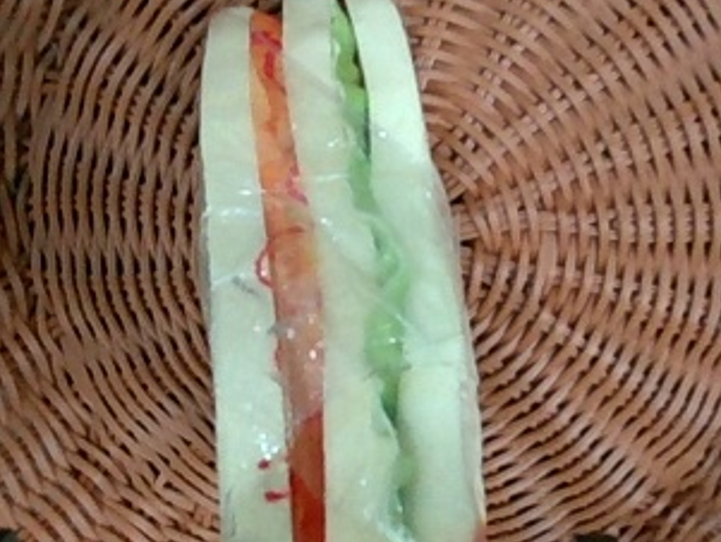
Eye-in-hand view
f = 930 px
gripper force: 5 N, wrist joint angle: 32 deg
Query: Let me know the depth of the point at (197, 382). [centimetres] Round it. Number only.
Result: 27
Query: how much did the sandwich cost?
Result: The photo doesn't show what the sandwich cost.
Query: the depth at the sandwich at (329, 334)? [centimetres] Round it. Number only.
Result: 17
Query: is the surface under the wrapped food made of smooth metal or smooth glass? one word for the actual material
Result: Wicker
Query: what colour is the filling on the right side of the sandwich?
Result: light green
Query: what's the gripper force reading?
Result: 5 N
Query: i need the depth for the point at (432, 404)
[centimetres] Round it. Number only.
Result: 17
